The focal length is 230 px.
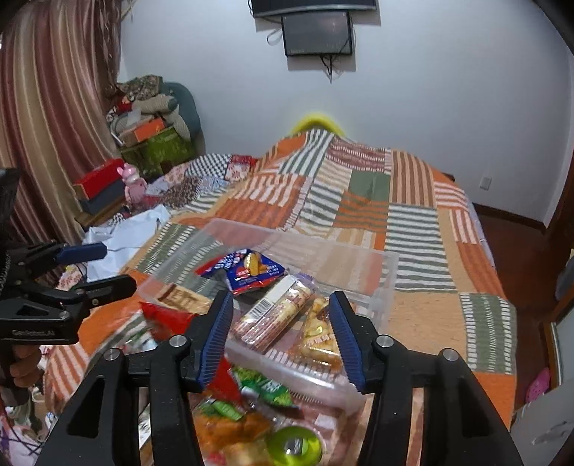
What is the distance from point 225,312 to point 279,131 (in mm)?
1587

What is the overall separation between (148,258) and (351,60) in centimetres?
141.6

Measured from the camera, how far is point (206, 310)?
0.219 metres

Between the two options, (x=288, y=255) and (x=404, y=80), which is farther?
(x=404, y=80)

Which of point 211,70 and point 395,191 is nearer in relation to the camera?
point 395,191

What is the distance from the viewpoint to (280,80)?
1.254 m

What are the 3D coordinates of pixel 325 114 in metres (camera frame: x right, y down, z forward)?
(0.250, -0.756, 1.338)

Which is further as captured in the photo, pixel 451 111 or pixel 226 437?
pixel 451 111

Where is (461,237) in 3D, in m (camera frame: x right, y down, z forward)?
(0.373, 0.005, 0.393)

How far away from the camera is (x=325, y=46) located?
0.980 m

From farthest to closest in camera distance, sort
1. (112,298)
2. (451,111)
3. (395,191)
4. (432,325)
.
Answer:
(451,111)
(395,191)
(432,325)
(112,298)

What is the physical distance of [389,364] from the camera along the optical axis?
61 millimetres

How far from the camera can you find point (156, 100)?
1316 mm

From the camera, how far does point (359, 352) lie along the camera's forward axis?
0.230 ft

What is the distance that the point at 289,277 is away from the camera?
277 millimetres

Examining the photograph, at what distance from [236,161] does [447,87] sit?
52.06 inches

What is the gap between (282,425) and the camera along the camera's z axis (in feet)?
0.525

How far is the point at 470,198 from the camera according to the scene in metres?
1.312

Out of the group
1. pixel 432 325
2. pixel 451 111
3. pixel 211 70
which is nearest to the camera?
pixel 432 325

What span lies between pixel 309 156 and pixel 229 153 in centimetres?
127.9

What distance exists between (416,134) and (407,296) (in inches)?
53.04

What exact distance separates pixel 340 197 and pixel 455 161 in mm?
1280

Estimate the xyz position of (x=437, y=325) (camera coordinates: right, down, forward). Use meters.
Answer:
(0.181, 0.109, 0.219)
